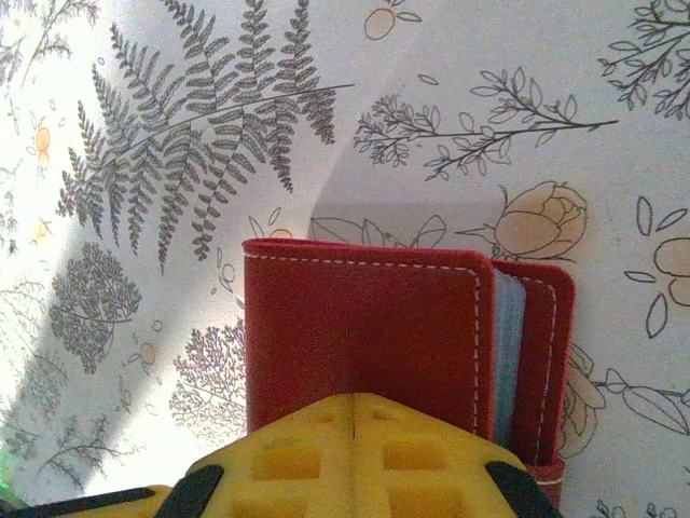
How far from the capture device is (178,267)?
0.154 metres

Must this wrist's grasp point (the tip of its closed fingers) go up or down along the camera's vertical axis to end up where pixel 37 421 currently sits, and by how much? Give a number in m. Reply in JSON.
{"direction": "down", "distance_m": 0.050}

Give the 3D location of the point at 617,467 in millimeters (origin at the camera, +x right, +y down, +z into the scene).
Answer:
(56, 43, 86)

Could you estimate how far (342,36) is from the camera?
0.374ft

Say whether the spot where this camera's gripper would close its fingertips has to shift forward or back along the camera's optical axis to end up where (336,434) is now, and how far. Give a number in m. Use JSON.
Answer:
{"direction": "back", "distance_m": 0.021}

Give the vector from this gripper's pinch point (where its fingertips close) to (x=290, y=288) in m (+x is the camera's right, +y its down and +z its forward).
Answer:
(-0.015, -0.028, 0.008)

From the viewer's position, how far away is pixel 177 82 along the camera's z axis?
0.149 metres

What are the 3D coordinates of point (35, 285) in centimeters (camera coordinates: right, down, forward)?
(-16.0, 1.4, 21.3)

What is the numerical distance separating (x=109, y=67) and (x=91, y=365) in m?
0.129

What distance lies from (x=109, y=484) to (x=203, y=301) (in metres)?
0.110

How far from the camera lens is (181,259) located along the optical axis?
0.153m

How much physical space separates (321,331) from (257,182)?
0.058m

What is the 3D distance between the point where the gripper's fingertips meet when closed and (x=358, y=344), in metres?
0.016

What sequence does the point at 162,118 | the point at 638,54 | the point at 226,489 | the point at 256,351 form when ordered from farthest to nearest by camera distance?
the point at 162,118, the point at 256,351, the point at 638,54, the point at 226,489

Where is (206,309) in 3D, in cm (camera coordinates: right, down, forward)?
(-5.0, 1.8, 14.7)

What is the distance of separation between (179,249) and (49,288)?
4.01 inches

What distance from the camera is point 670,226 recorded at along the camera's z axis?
3.14 inches

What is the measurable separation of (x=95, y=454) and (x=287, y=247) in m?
0.165

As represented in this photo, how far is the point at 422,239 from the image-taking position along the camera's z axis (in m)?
0.106

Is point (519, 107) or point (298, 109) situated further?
point (298, 109)

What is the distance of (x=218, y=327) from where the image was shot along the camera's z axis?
0.475 feet

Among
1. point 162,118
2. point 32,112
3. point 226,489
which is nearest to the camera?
point 226,489

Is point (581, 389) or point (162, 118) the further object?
point (162, 118)

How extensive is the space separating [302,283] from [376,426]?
1.49 inches

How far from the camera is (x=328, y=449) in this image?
0.224 ft

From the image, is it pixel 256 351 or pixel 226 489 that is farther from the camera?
pixel 256 351

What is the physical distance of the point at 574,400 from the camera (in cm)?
9.0
